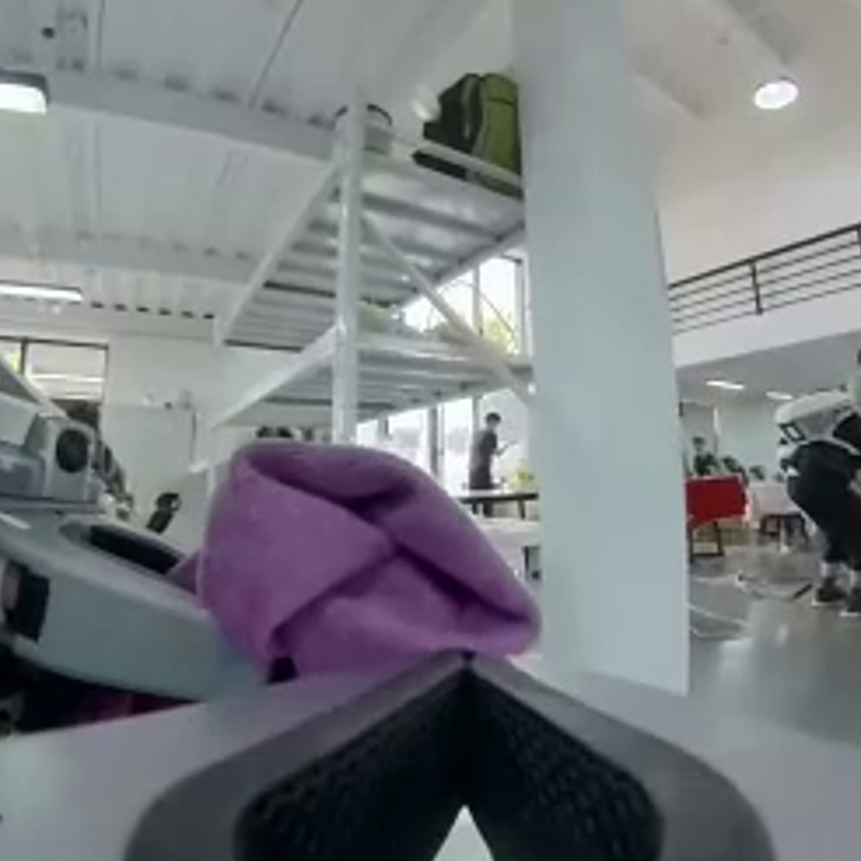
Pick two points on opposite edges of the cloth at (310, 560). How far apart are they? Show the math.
Physical span ≈ 9.5 cm
Opposite edges: (187, 560), (502, 560)
Span in pixels = 502 − 187 = 315 px
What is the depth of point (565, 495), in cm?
110.2
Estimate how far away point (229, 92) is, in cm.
209.3
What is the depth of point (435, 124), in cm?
124.5
